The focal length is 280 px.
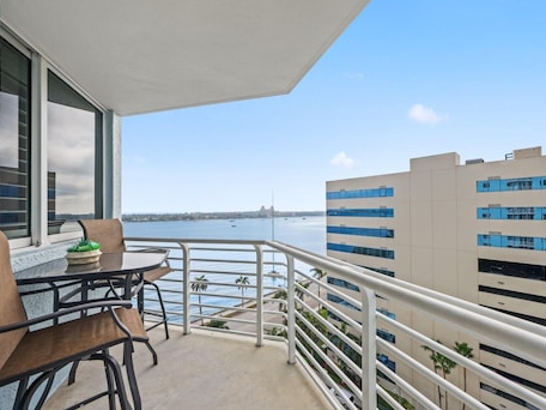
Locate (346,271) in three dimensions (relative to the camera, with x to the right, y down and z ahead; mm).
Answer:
(332, 291, 1212)

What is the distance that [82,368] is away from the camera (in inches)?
85.0

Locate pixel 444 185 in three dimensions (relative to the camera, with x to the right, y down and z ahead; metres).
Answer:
(6.47, -0.74, 9.99)

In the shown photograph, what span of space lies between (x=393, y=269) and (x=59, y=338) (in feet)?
39.7

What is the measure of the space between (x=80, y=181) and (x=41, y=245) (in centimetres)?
95

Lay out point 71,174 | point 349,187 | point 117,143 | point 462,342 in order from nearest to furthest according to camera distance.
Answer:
point 71,174, point 117,143, point 462,342, point 349,187

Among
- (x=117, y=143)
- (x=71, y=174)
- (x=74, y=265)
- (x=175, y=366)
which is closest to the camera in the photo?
(x=74, y=265)

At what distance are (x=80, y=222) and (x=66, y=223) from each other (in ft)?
1.03

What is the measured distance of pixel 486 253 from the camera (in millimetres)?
8421

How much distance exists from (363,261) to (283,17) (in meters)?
12.2

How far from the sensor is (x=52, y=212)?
7.50 feet

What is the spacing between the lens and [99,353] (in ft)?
4.04

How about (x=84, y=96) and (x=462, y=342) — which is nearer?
(x=84, y=96)

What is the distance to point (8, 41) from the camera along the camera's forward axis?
1.86 metres

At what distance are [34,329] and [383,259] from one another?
38.6 feet

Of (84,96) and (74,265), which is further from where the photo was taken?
(84,96)

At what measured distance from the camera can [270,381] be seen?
71.1 inches

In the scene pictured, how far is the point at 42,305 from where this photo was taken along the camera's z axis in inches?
74.3

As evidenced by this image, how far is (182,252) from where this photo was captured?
2.64m

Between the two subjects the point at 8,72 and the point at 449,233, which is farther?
the point at 449,233

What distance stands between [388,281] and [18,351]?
1434mm

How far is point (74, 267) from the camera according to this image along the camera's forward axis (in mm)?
1611

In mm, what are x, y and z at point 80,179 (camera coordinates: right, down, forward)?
(-1788, -246, 2795)
